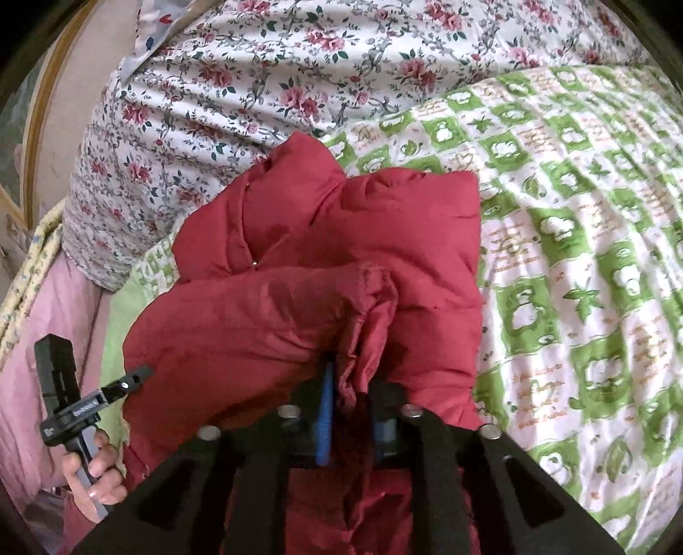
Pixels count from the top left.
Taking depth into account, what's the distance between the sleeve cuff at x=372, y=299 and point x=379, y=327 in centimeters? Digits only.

1.2

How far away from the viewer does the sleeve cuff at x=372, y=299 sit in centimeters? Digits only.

10.9

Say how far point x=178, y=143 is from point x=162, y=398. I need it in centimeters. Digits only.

32.3

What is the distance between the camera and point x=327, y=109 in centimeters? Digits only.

26.4

